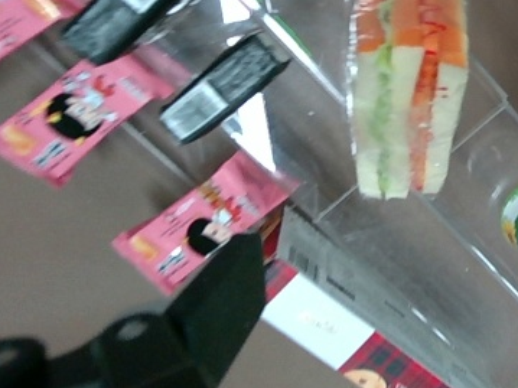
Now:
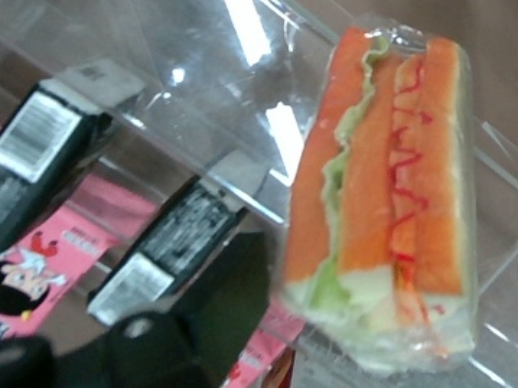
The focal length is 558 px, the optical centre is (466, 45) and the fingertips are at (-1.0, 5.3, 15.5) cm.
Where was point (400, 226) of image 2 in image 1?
[428, 36]
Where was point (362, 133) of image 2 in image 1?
out of view
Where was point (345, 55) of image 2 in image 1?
out of view
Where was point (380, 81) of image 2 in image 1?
out of view
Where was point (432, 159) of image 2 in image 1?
[447, 9]
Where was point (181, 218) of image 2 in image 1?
[240, 59]
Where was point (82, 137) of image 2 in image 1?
out of view
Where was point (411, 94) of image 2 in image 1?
out of view
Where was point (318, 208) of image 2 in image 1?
[376, 22]
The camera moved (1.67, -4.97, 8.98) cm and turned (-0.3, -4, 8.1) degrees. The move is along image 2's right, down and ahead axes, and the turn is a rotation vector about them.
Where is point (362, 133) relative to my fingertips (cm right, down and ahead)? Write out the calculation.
In image 1: out of view, so can't triangulate
Estimated depth: about 15.6 cm
Right of the camera = (x - centre x) * depth / focal length = (362 - 466) * 15.6 / 558 = -2.9 cm
Down from the camera = (y - centre y) * depth / focal length = (133 - 45) * 15.6 / 558 = 2.5 cm
Offset = (right, down, depth) - fingertips = (-2.9, 2.5, 15.6) - (-1.0, 5.3, 15.5) = (-1.9, -2.8, 0.1) cm
Would the fingertips close on that exact spot? no
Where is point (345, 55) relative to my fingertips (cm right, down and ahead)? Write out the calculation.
In image 1: out of view, so can't triangulate
Estimated depth: about 19.4 cm
Right of the camera = (x - centre x) * depth / focal length = (345 - 466) * 19.4 / 558 = -4.2 cm
Down from the camera = (y - centre y) * depth / focal length = (55 - 45) * 19.4 / 558 = 0.3 cm
Offset = (right, down, depth) - fingertips = (-4.2, 0.3, 19.4) - (-1.0, 5.3, 15.5) = (-3.2, -5.0, 3.9) cm
Would the fingertips close on that exact spot? no
